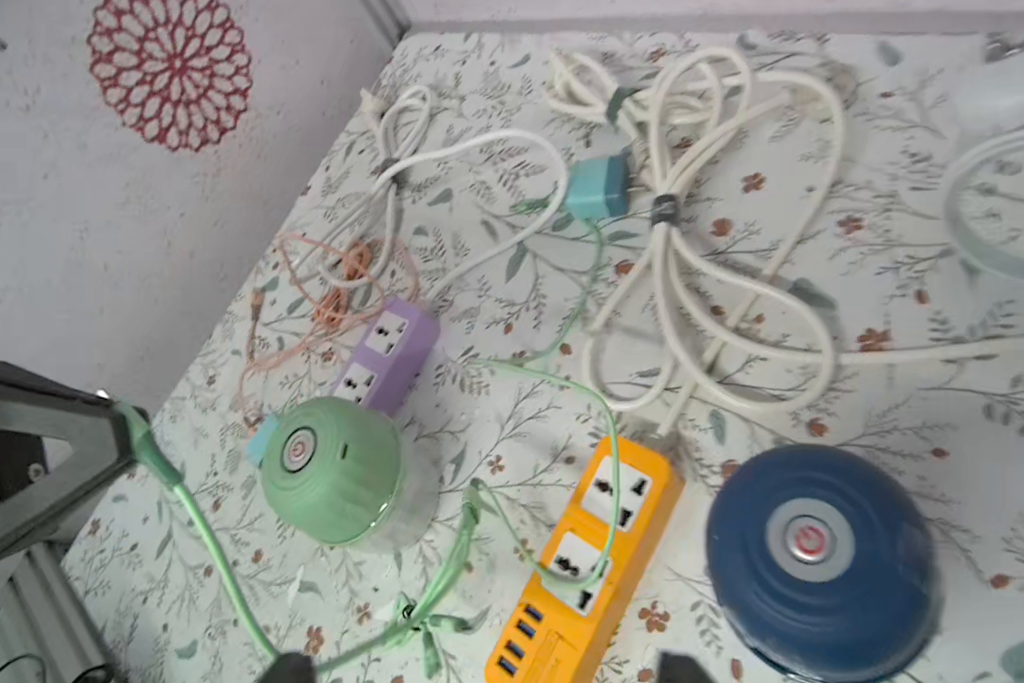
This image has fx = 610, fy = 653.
**Question:** Suppose a gust pushed the mint green grinder leftward in the camera's view. Would that bring it nearer to the orange power strip at x=560, y=627 side to side?
**Answer:** no

**Question:** If a visual-servo error is the mint green grinder's pixel position minus the orange power strip at x=560, y=627's, does the x part of that error point left or right?
**Answer:** left

**Question:** Taking image rows numbered from the top, is the row of the mint green grinder minus the row of the purple power strip at x=397, y=344 positive or negative?
**Answer:** positive

